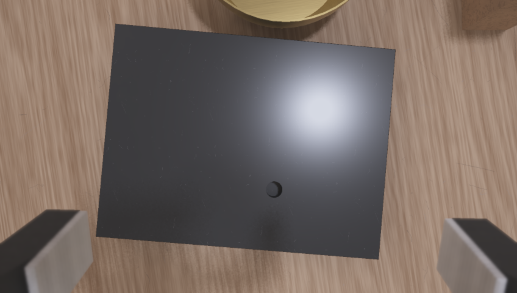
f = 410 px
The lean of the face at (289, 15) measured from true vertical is 90°.
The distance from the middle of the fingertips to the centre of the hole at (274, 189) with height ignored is 15mm.
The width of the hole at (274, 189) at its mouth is 12mm.
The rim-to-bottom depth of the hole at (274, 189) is 13mm.
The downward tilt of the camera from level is 88°.
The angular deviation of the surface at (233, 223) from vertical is 90°.
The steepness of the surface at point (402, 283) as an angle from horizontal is 0°.
